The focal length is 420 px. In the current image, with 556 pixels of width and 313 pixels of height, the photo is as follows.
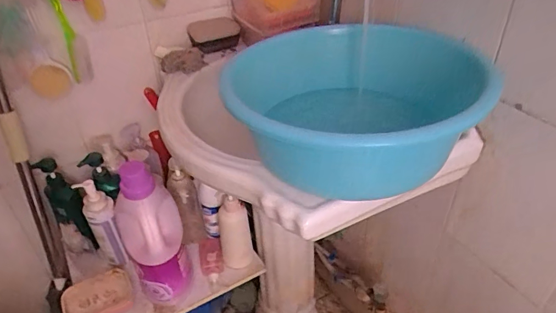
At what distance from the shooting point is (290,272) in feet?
3.348

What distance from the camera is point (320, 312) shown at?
1.257m

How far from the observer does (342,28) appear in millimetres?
671

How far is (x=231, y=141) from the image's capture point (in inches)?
31.20

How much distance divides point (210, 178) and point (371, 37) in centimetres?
33.6

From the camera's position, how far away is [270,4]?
81.9 centimetres

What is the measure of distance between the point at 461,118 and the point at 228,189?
0.340 m

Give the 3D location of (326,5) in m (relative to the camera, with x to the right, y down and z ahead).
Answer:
(0.097, -0.305, 0.838)

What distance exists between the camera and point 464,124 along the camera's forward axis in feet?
1.433

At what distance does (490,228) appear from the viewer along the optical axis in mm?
680

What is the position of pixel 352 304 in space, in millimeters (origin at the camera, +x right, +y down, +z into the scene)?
(221, 439, 1234)

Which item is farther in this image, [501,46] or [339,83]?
[339,83]

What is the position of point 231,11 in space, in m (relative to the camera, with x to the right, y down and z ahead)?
(-0.097, -0.304, 0.872)

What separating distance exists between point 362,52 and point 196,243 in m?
0.584

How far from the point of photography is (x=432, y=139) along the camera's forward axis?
42.5 cm

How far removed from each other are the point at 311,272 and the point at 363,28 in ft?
1.997

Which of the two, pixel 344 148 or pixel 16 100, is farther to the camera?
pixel 16 100

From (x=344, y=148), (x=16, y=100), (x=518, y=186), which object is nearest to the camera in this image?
(x=344, y=148)

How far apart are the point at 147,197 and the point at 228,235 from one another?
0.221 m

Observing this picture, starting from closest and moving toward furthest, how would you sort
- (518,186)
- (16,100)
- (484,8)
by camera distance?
(518,186)
(484,8)
(16,100)

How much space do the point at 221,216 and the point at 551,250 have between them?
0.587 m

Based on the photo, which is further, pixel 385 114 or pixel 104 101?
pixel 104 101

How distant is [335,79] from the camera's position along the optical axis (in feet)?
2.299
